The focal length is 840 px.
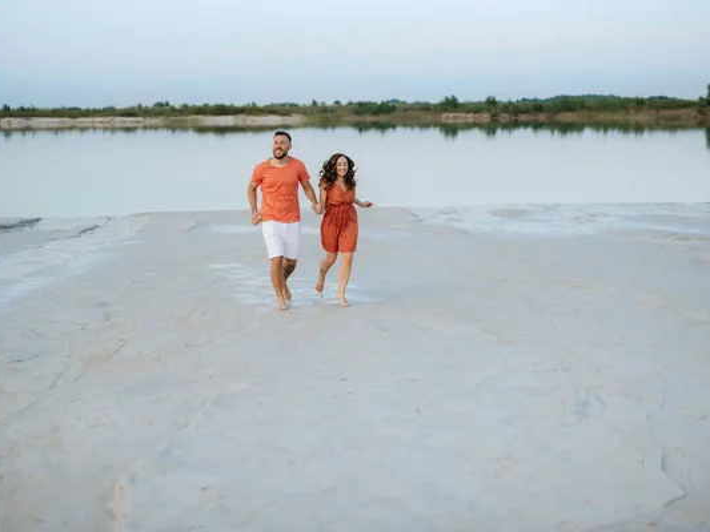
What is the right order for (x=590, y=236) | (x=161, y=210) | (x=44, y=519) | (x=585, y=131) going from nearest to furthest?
(x=44, y=519), (x=590, y=236), (x=161, y=210), (x=585, y=131)

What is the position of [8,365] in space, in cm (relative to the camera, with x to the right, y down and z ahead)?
(-254, 73, 616)

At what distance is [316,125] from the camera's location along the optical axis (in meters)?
68.4

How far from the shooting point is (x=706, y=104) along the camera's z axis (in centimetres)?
6850

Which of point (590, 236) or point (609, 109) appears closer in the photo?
point (590, 236)

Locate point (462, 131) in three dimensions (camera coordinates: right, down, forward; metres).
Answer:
(7.12, -8.92, 55.86)

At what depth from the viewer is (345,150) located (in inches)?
1410

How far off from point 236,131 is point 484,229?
158 feet

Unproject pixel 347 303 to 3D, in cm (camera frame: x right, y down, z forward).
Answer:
(-8, 37, 813)

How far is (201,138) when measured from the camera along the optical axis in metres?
47.2

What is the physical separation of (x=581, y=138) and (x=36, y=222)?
3330 cm

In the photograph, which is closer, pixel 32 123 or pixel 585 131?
pixel 585 131

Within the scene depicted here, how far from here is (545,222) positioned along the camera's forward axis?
1467 cm

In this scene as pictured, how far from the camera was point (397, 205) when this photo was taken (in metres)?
19.3

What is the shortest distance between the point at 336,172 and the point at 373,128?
54.2 metres

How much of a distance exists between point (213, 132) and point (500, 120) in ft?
103

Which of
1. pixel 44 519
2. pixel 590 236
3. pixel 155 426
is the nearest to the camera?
pixel 44 519

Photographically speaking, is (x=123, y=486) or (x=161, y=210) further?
(x=161, y=210)

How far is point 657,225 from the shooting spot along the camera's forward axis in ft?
46.8

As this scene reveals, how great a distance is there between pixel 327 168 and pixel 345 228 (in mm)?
602

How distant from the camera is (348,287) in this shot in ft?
30.1

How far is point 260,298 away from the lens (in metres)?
8.50

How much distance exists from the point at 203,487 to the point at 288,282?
17.7 feet
